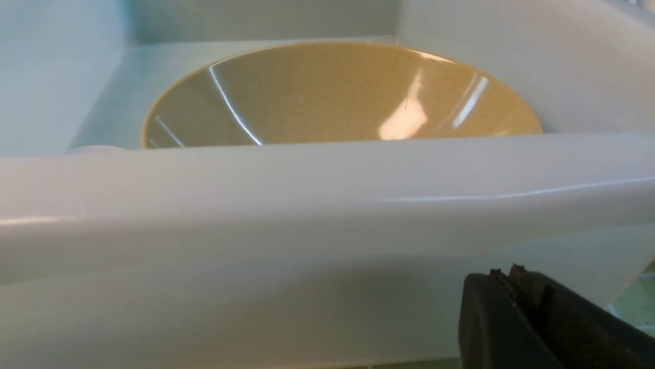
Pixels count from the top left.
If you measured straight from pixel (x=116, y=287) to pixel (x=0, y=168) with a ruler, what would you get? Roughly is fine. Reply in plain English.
It's about 51 mm.
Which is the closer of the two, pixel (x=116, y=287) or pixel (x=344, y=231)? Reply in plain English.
Going with pixel (x=344, y=231).
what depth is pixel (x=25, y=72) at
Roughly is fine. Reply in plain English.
Maybe 351 mm.
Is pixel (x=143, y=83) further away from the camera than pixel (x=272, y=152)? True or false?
true
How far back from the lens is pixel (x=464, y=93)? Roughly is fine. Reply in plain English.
It's roughly 323 mm from the lens.
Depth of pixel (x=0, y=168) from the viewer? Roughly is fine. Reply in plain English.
About 131 mm from the camera.
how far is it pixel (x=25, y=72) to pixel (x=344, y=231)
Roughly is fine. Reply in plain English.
Roughly 335 mm in a straight line.
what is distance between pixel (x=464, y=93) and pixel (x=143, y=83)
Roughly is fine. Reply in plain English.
Around 338 mm, point to point.
